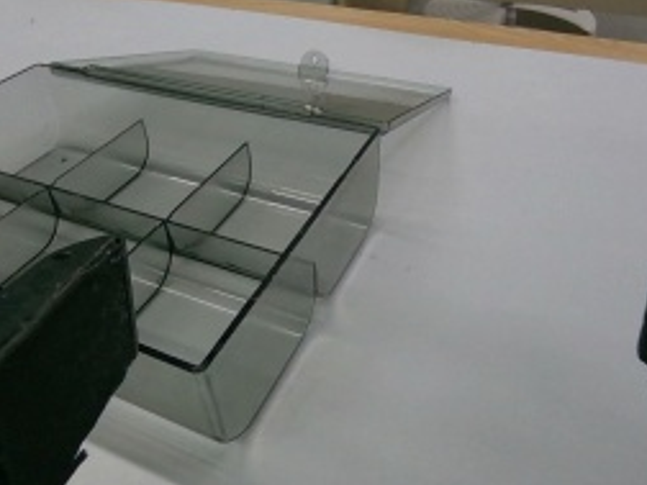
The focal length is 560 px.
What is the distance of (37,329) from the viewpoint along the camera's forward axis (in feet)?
0.213

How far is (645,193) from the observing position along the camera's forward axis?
247mm

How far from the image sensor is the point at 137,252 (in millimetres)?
222

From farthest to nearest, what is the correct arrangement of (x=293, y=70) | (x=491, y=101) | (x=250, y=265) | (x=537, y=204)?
(x=293, y=70)
(x=491, y=101)
(x=537, y=204)
(x=250, y=265)

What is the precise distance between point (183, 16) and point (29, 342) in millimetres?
440

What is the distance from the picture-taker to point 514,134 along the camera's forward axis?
290 mm

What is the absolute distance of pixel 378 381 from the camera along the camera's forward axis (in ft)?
0.588

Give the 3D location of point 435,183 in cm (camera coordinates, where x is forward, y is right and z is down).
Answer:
(26.0, 5.2, -2.8)

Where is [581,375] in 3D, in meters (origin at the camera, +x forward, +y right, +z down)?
(0.177, 0.082, 0.042)

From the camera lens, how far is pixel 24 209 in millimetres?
217

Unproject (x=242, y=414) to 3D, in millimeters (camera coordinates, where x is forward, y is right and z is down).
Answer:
(162, -23, 49)

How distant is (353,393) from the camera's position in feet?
0.578

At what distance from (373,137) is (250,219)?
6.8 cm

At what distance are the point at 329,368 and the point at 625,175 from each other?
17.4 cm

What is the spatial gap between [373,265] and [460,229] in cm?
4.3

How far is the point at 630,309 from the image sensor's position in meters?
0.196

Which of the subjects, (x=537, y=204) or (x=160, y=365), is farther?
(x=537, y=204)

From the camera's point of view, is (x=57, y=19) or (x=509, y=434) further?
(x=57, y=19)

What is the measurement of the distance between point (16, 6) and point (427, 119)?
406mm

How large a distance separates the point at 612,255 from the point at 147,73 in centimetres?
29.4

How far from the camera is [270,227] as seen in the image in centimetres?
23.8

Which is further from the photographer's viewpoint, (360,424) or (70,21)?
(70,21)

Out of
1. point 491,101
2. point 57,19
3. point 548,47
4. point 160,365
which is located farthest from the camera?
point 57,19
